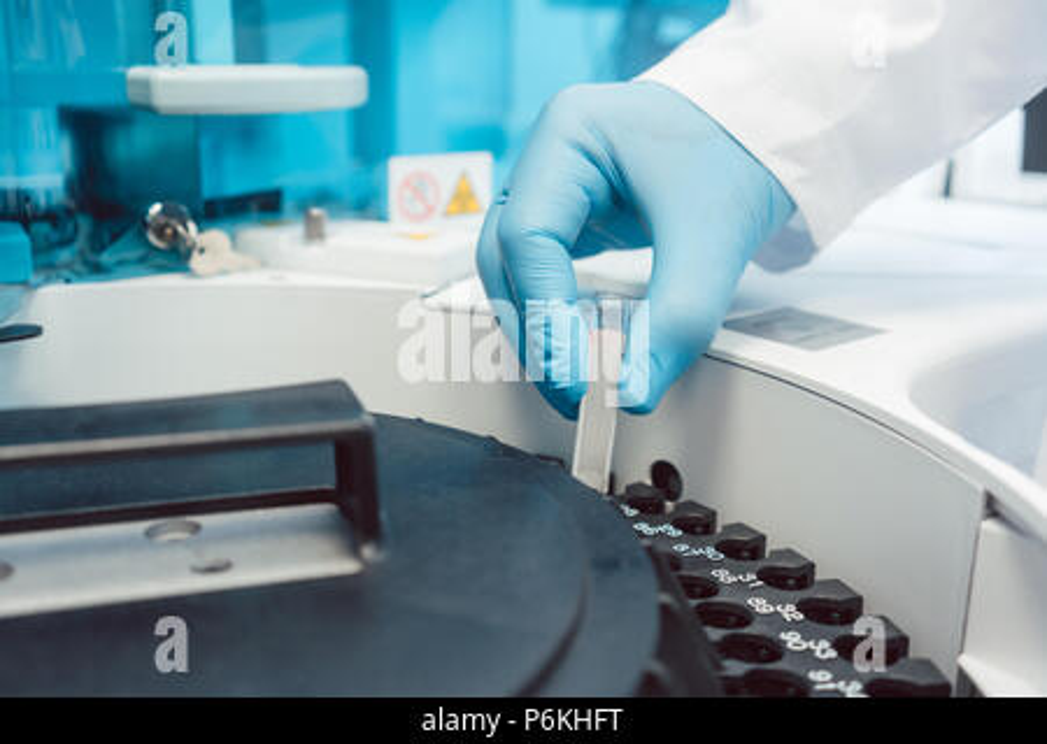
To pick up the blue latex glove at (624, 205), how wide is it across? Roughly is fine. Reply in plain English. It measures about 96 mm.
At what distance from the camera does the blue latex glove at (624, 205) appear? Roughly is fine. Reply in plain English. Looks like 655 mm.
